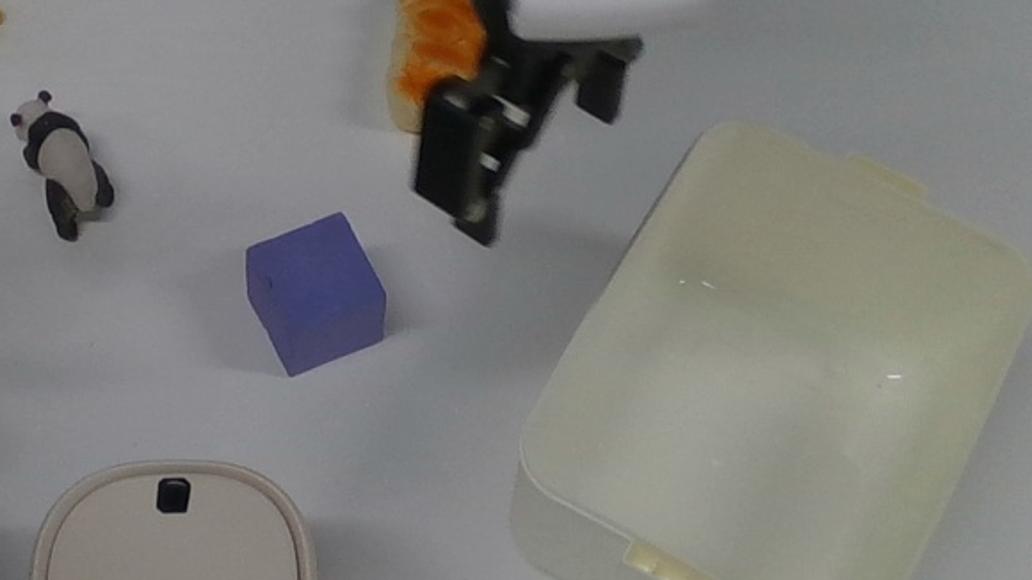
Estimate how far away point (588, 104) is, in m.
0.73
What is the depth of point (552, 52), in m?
0.63
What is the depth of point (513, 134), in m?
0.64
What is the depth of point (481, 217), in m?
0.68
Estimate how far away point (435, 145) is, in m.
0.63
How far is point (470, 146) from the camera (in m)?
0.62
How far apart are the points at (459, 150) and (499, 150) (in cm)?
3.4
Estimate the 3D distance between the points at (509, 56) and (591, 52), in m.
0.06
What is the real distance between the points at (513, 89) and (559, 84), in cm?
2.1
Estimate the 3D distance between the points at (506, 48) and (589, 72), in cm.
11.7
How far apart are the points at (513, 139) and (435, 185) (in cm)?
3.7
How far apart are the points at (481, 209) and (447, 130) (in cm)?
6.8
